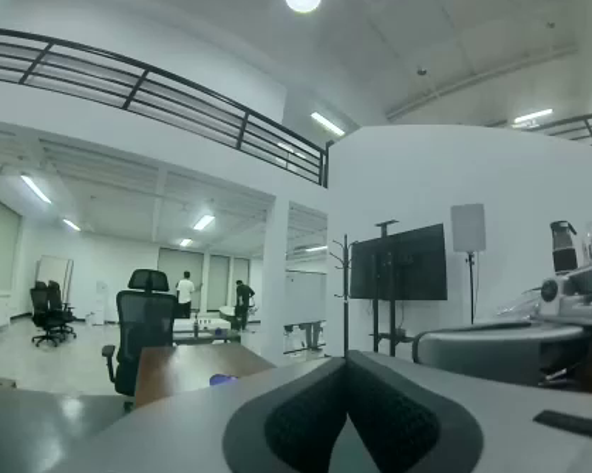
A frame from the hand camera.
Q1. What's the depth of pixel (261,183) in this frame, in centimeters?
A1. Roughly 282.0 cm from the viewpoint.

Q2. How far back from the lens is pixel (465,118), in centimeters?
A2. 425.3 cm, roughly.

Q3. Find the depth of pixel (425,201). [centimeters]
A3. Its depth is about 215.1 cm.

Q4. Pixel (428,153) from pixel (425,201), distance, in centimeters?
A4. My estimate is 63.8 cm.

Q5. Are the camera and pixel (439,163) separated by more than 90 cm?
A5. Yes

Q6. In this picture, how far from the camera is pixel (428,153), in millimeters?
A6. 2209 mm, roughly.

